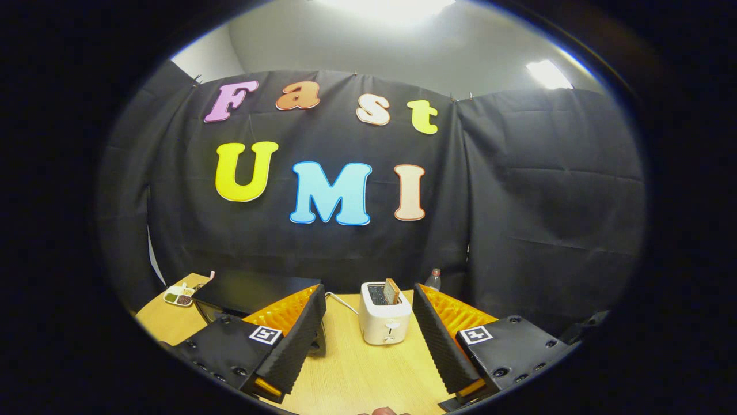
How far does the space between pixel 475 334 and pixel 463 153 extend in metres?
1.15

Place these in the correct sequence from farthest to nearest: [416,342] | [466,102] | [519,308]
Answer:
[466,102] → [519,308] → [416,342]

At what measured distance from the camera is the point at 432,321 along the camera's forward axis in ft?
0.32

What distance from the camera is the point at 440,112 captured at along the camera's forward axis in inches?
40.06

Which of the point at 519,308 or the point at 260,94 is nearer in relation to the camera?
the point at 519,308

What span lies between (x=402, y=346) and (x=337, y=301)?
0.35m

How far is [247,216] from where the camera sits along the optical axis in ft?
2.45

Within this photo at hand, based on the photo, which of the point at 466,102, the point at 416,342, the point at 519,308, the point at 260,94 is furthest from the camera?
the point at 466,102

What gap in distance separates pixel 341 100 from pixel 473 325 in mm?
1138

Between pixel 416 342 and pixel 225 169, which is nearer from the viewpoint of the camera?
pixel 416 342

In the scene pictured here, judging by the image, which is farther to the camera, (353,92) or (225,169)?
(353,92)

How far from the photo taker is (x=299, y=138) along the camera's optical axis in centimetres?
80.4

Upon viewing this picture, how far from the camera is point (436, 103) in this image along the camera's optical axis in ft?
3.33

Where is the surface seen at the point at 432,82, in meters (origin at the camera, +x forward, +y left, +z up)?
(1.035, -0.450, 1.159)

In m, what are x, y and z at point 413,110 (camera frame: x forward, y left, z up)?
(0.968, -0.244, 0.731)

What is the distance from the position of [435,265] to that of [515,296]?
497 mm

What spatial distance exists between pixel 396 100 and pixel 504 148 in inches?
27.72

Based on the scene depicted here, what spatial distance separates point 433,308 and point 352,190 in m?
0.82

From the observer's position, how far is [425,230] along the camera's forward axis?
3.293ft

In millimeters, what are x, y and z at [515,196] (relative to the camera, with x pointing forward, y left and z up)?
(731, -695, 102)

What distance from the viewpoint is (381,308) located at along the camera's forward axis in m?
0.42

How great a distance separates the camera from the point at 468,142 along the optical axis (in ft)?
3.17

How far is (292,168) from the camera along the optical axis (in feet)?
2.63
